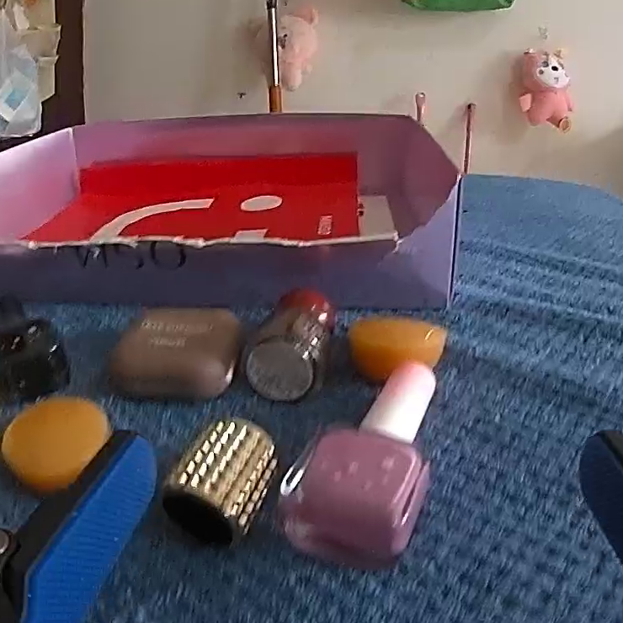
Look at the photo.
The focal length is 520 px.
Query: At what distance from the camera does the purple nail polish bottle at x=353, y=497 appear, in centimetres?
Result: Roughly 12.3 centimetres.
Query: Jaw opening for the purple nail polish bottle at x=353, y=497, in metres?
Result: Roughly 0.034 metres.
